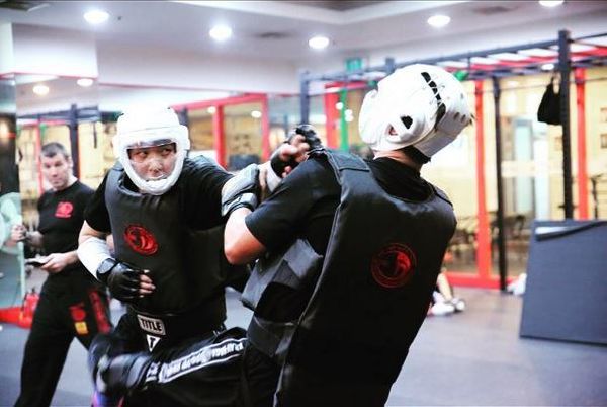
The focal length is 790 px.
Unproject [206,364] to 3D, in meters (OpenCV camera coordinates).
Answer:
(-0.27, 0.44, 2.18)

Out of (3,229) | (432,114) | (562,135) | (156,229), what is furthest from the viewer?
(562,135)

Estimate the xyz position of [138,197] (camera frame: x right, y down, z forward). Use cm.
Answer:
(-52, -2, 250)

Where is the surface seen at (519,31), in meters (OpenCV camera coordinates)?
(2.38, -1.89, 8.75)

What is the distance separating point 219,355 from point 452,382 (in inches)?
123

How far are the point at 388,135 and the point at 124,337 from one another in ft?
3.92

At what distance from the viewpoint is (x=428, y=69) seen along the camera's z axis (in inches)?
78.8

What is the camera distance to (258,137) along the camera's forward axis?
1098 cm

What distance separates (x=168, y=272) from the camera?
2.48 m

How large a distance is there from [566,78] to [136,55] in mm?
5159

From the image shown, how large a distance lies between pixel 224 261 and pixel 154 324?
0.30 m

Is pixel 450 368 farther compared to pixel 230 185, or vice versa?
pixel 450 368

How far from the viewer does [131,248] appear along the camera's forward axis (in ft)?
8.31

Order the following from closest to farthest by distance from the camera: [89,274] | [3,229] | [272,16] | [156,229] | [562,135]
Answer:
[156,229], [89,274], [3,229], [562,135], [272,16]

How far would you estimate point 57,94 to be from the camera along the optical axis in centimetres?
761

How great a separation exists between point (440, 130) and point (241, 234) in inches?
22.0

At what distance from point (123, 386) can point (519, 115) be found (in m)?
7.01

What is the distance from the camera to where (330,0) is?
773 cm

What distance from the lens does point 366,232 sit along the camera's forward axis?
1872 millimetres

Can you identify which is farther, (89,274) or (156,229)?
(89,274)

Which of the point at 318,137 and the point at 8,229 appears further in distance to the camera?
the point at 8,229

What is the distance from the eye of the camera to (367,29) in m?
8.60

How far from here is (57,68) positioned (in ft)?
25.4
